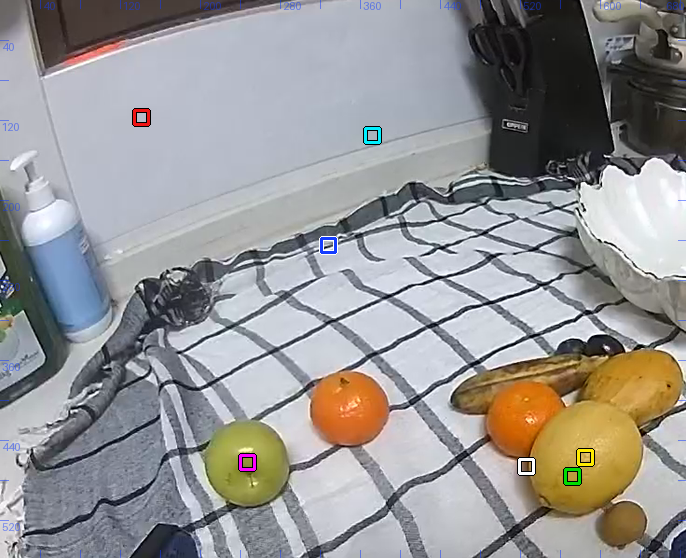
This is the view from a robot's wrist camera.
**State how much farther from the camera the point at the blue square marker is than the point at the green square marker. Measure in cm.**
31.6

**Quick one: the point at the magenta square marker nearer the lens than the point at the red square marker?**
yep

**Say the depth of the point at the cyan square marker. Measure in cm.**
69.0

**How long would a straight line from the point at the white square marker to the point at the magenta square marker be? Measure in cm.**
15.8

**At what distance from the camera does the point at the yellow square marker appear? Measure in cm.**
24.5

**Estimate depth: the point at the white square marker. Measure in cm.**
30.3

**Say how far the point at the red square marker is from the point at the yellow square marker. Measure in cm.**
51.2

